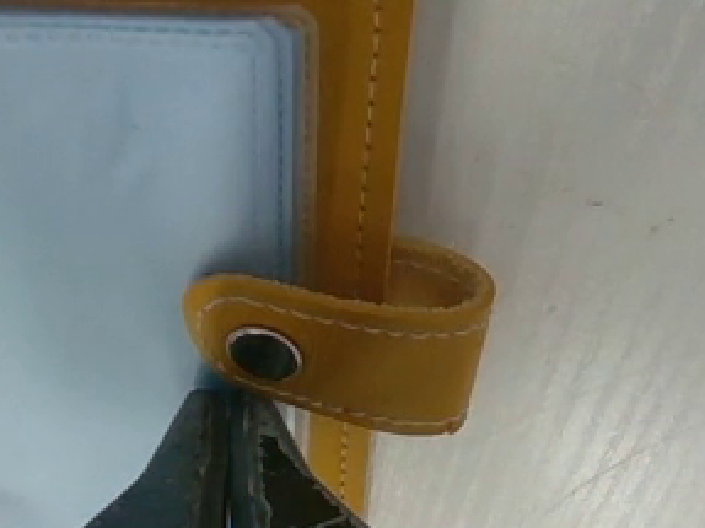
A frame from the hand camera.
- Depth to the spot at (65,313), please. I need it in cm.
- approximately 13.6 cm
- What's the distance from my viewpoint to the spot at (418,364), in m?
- approximately 0.130 m
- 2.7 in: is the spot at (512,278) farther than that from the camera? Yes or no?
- yes
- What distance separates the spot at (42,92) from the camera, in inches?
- approximately 4.6 in
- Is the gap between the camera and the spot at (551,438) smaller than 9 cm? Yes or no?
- no
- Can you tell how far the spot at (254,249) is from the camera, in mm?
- approximately 129 mm
